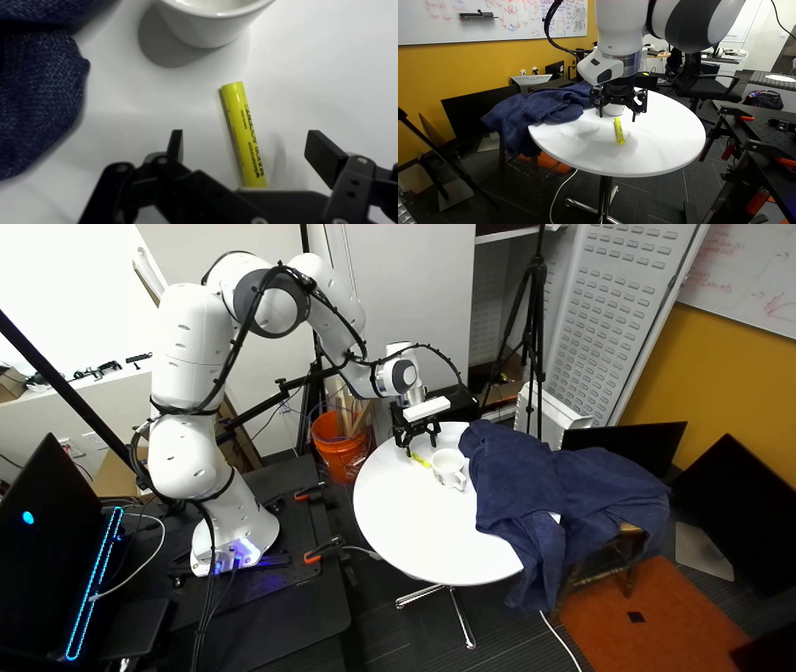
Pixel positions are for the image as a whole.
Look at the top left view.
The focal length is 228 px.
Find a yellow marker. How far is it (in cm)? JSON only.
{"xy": [244, 124], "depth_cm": 18.3}
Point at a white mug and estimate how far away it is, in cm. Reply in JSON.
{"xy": [208, 29], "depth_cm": 13.2}
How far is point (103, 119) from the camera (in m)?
0.195
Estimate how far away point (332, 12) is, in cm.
20.4
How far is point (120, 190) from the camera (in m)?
0.092
